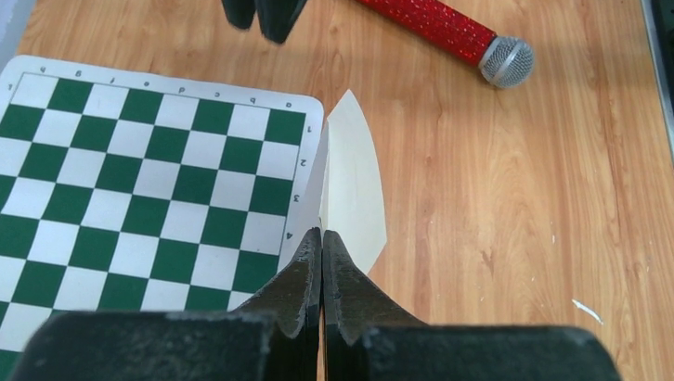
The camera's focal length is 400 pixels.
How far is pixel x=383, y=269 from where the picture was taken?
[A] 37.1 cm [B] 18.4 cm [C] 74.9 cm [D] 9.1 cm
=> A
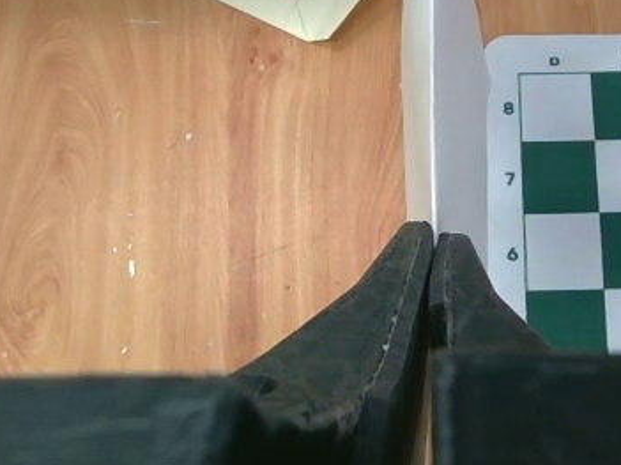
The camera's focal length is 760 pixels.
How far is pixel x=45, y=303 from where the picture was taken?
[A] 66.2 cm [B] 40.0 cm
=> B
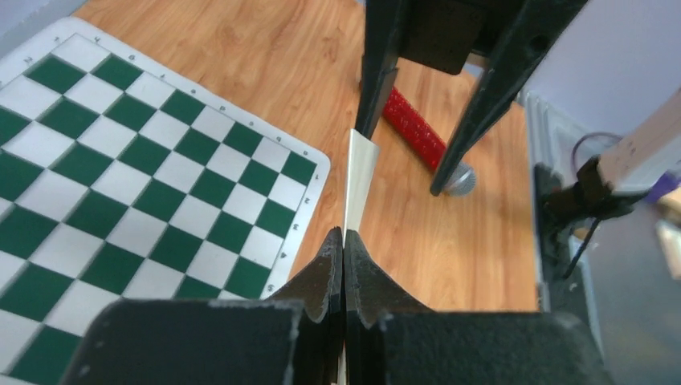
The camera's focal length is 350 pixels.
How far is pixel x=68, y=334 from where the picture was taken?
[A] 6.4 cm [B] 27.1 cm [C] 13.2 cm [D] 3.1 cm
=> B
